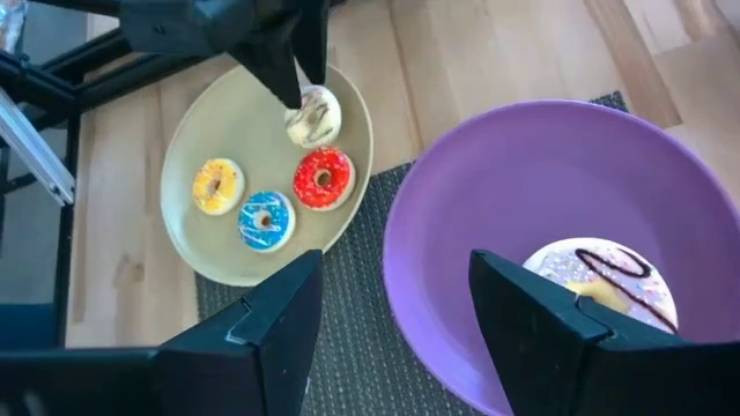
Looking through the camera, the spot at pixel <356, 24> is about 13 inches away.
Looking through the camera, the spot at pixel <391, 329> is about 10 inches away.
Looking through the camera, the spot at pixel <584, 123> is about 9 inches away.
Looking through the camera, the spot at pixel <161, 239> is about 14 inches away.
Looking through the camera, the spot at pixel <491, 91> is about 11 inches away.
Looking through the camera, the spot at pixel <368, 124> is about 11 inches away.
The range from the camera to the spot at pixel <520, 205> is 10 inches.
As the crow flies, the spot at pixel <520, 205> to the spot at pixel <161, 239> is 12 inches.
